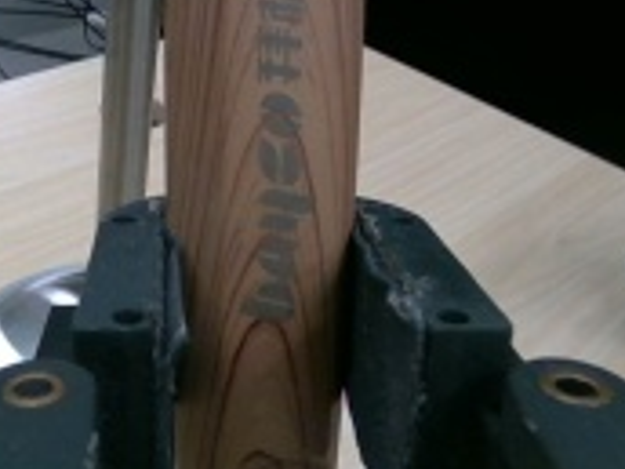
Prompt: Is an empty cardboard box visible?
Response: nope

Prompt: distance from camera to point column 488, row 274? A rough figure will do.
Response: 0.48 m

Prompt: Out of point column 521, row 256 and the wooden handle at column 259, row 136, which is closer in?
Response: the wooden handle at column 259, row 136

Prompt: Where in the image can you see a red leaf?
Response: I'd need a view that shows the red leaf, and this one doesn't.

